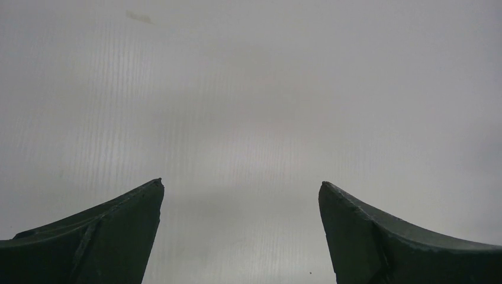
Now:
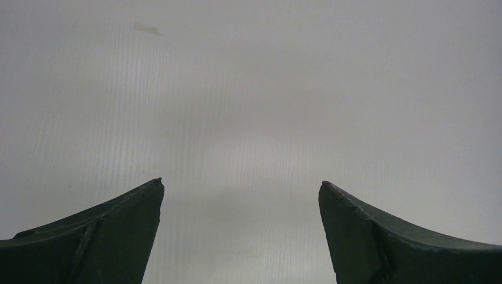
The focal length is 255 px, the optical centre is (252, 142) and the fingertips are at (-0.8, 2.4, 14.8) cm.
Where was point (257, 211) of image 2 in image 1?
[251, 208]
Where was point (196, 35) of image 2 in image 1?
[188, 28]
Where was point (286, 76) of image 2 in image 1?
[280, 74]
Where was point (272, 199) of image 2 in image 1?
[267, 196]
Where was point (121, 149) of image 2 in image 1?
[112, 149]
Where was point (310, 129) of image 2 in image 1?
[305, 128]
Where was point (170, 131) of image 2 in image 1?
[162, 129]
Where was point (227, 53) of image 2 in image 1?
[219, 49]
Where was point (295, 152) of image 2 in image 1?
[290, 151]
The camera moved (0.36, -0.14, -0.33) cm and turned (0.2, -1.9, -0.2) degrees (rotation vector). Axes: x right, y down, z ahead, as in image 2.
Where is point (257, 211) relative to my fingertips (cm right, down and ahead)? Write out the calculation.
In image 1: (251, 208)
Lens distortion: small
Corrected for the turn = (251, 208) rotated by (-0.2, 1.9, 0.2) degrees = (259, 209)
Disparity in x = 259 − 257 = 2 px, too small to triangulate
Depth by eye ≈ 28.3 cm
Right of the camera = (x − centre x) × depth ÷ focal length = (257 − 252) × 28.3 ÷ 255 = 0.6 cm
Down from the camera = (y − centre y) × depth ÷ focal length = (211 − 142) × 28.3 ÷ 255 = 7.7 cm
From the fingertips = (right, down, depth) − fingertips = (0.6, 7.7, 28.3) − (-0.8, 2.4, 14.8) = (1.4, 5.3, 13.5) cm
Would the fingertips close on that exact spot? no
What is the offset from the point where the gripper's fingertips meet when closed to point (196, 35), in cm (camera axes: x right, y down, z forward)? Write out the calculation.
In image 1: (188, 28)
Lens distortion: small
Corrected for the turn = (188, 28) rotated by (-0.2, 1.9, 0.2) degrees = (197, 30)
Disparity in y = 30 − 35 = -5 px, too small to triangulate
Depth by eye ≈ 29.0 cm
Right of the camera = (x − centre x) × depth ÷ focal length = (196 − 252) × 29.0 ÷ 255 = -6.4 cm
Down from the camera = (y − centre y) × depth ÷ focal length = (35 − 142) × 29.0 ÷ 255 = -12.2 cm
From the fingertips = (right, down, depth) − fingertips = (-6.4, -12.2, 29.0) − (-0.8, 2.4, 14.8) = (-5.6, -14.6, 14.2) cm
Would the fingertips close on that exact spot? no
